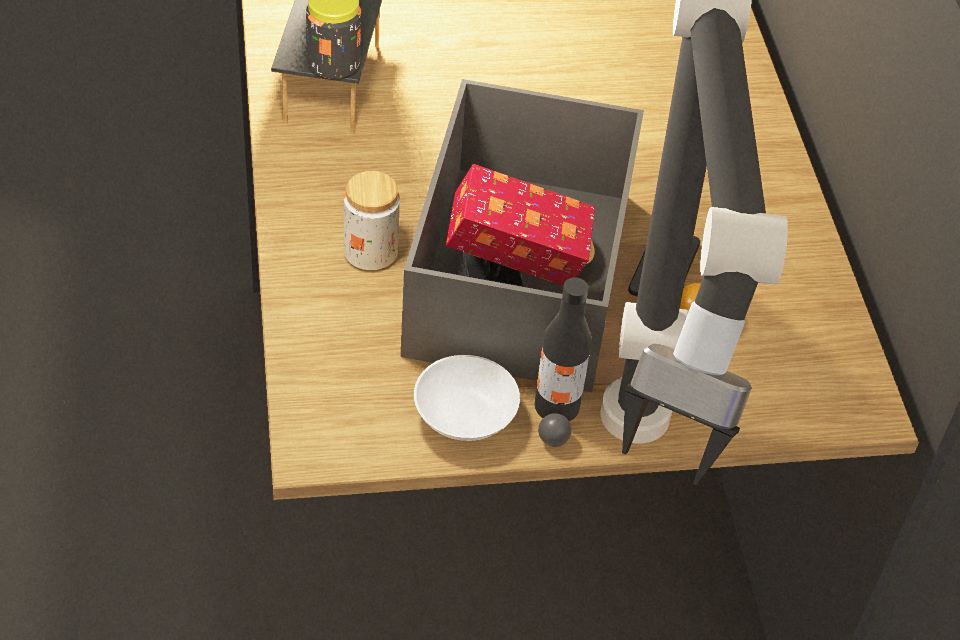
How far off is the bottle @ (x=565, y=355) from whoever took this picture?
Somewhere near 2.03 meters.
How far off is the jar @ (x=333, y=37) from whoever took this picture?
Somewhere near 2.30 meters.
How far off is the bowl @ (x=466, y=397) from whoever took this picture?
Somewhere near 2.14 meters.
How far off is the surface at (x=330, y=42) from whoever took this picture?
Somewhere near 2.30 meters.
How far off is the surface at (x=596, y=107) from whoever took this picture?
Somewhere near 2.29 meters.
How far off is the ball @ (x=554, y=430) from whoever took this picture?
Somewhere near 2.07 meters.
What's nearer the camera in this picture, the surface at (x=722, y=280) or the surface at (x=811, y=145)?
It's the surface at (x=722, y=280).
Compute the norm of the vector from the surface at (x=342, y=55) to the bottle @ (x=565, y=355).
Looks like 0.60 meters.
